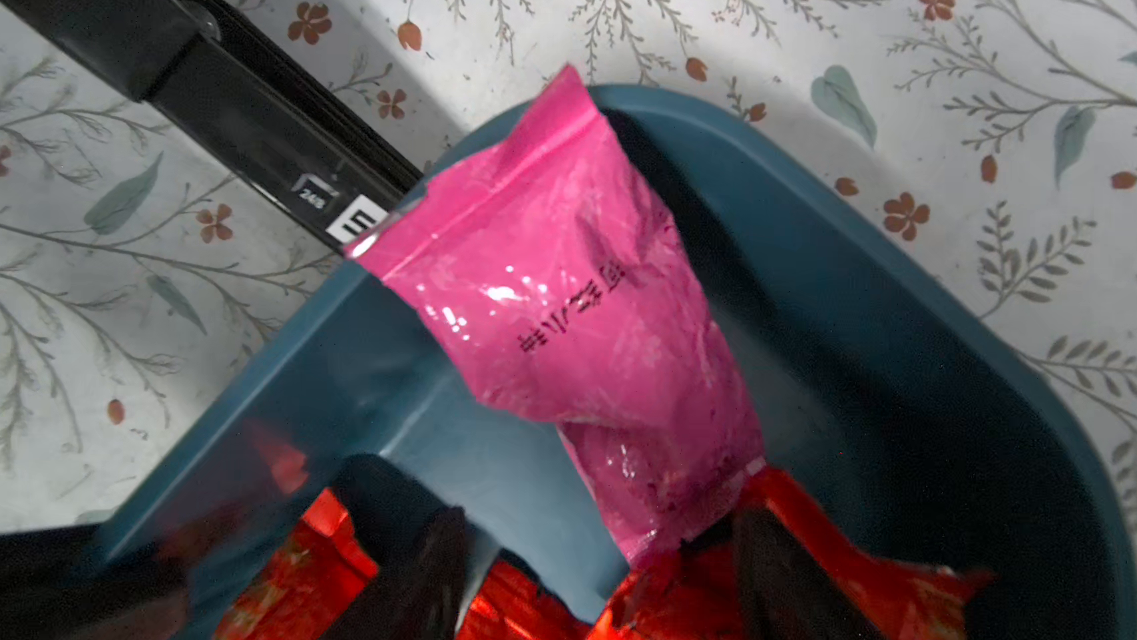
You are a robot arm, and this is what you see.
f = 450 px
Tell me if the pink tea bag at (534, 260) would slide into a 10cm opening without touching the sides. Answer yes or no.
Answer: Yes.
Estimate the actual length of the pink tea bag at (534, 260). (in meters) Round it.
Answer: Approximately 0.10m.
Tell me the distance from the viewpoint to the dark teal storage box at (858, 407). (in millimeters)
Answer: Approximately 144mm.
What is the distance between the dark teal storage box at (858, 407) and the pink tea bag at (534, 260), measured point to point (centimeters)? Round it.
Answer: Approximately 12cm.
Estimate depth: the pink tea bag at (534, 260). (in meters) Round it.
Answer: Approximately 0.09m.
